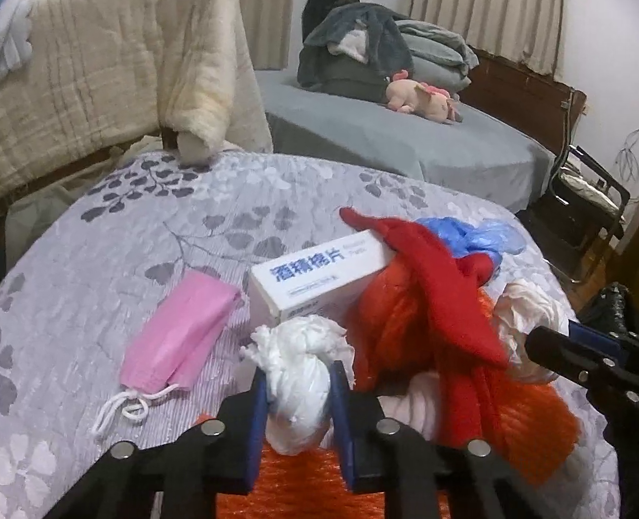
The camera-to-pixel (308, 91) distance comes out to 47 inches.
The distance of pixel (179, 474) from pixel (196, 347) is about 4 inches.
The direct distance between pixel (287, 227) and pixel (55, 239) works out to 9 inches.
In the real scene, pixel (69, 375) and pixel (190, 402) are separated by 3 inches, point to point.
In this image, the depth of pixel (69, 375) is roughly 5 inches.
